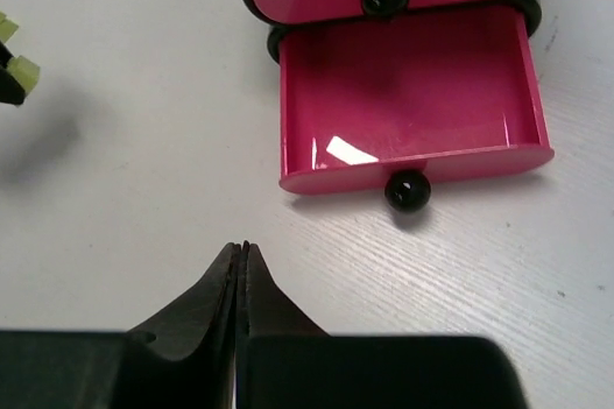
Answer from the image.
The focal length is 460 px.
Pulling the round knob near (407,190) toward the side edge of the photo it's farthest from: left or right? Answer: left
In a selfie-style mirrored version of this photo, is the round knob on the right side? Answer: no
